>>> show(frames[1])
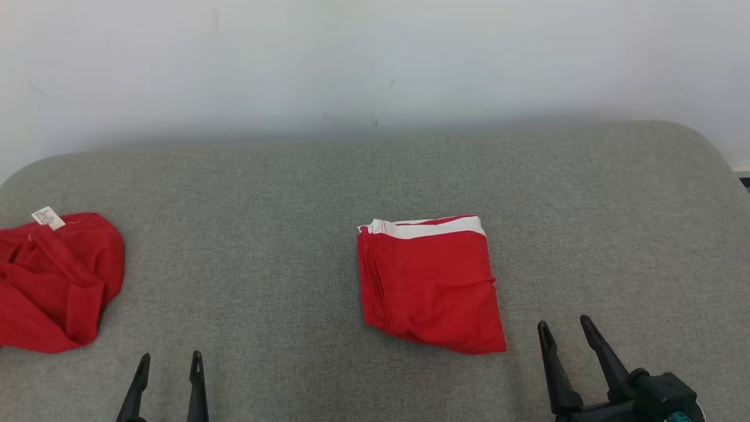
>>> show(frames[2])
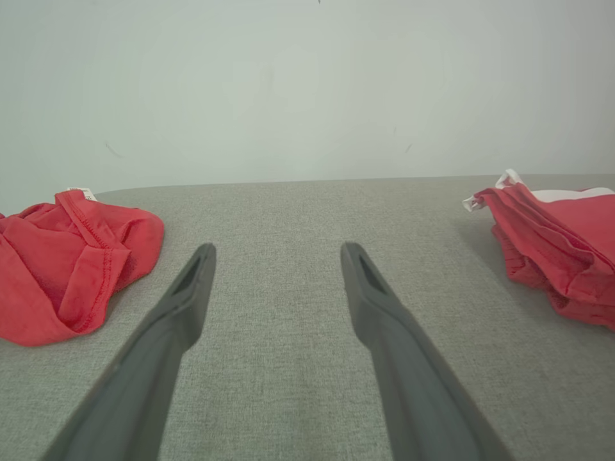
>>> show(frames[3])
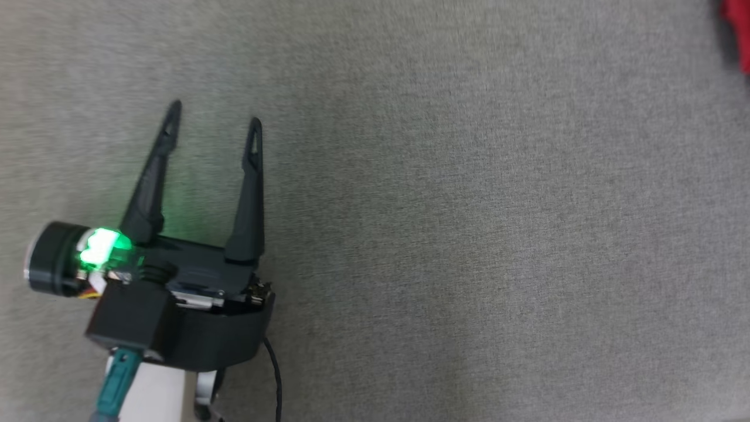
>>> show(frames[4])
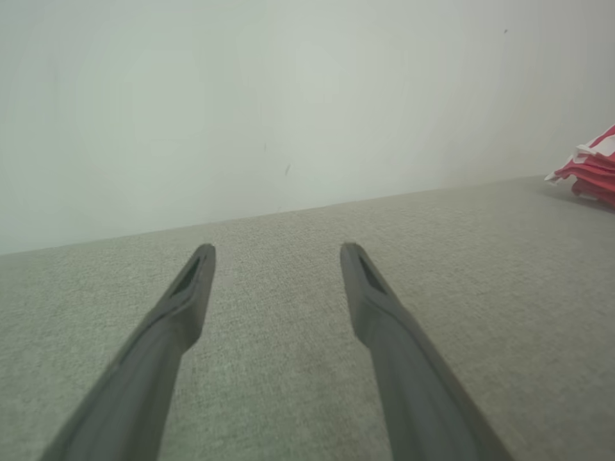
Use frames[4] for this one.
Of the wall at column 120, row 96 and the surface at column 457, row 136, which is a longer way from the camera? The surface at column 457, row 136 is deeper.
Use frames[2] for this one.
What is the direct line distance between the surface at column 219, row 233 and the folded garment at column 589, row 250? Around 12.0 inches, point to point.
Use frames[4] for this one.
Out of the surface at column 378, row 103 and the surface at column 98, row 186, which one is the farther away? The surface at column 378, row 103.
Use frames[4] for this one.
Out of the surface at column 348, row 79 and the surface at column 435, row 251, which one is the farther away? Looks like the surface at column 348, row 79.
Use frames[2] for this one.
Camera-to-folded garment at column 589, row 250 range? 8.8 inches, roughly.
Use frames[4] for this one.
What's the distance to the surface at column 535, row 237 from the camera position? The camera is 15.7 inches from the surface at column 535, row 237.
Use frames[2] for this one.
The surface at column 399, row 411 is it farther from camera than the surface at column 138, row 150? No.
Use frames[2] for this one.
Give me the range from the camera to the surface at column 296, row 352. Roughly 8.3 inches from the viewpoint.
